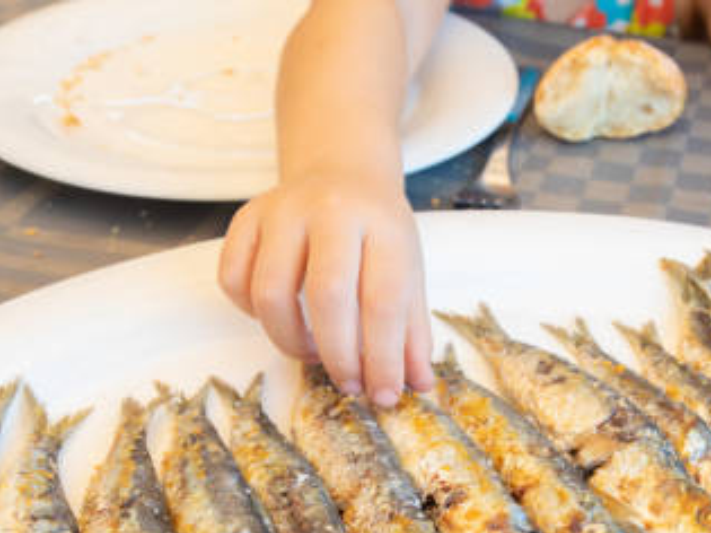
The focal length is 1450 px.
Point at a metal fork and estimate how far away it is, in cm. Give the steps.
Position in the image: (499, 156)
Edges: (479, 206), (533, 68)
Apparent size = √((533 − 479)² + (206 − 68)²) = 148 px
True size ≈ 7.5 cm
Depth = focal length × true size / apparent size = 1450 × 7.5 / 148 = 73.5 cm
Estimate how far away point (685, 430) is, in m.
0.57
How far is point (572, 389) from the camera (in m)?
0.58
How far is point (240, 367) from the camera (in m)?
0.60
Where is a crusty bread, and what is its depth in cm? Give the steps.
Position in the image: (610, 91)
Edges: (536, 100), (685, 82)
Apparent size = √((685 − 536)² + (100 − 82)²) = 150 px
True size ≈ 8.0 cm
Depth = focal length × true size / apparent size = 1450 × 8.0 / 150 = 77.3 cm
